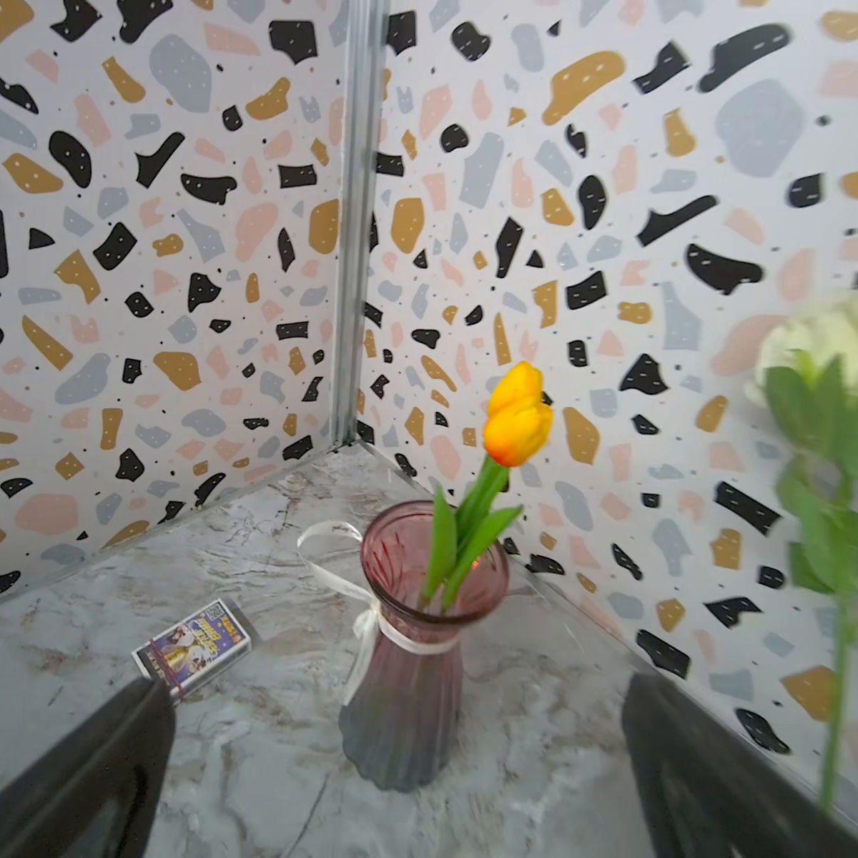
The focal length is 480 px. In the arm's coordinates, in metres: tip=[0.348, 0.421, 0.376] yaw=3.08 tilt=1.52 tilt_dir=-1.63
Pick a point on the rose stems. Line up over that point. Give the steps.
Rose stems: pixel (840, 668)
Spot straight below the gripper: below the picture
Gap right in the picture: about 0.350 m
Gap up in the picture: about 0.175 m
Picture right, in the arm's axes = (cos(yaw), sin(yaw)) = (cos(3.08), sin(3.08)) = (-0.998, 0.062)
Picture up, in the arm's axes = (-sin(yaw), cos(yaw)) = (-0.062, -0.998)
Move = gap right * picture right + gap up * picture up = 0.350 * (-0.998, 0.062) + 0.175 * (-0.062, -0.998) = (-0.360, -0.153) m
Target = tip + move = (0.348, 0.421) + (-0.360, -0.153) = (-0.012, 0.268) m
Distance to move = sqrt((-0.360)^2 + (-0.153)^2) = 0.391 m
Lined up before the move (within 0.02 m)? 0.391 >= 0.02, so no
